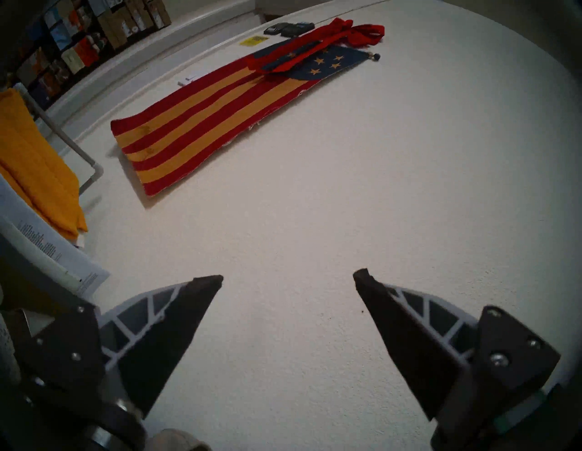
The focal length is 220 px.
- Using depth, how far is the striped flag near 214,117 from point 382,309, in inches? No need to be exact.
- Approximately 23 inches.
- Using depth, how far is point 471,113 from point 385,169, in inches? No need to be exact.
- Approximately 11 inches.
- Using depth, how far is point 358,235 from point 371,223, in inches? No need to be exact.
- Approximately 1 inch.
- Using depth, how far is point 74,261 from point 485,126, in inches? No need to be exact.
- Approximately 29 inches.
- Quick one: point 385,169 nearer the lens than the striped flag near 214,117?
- yes
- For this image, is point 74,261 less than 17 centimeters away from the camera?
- no
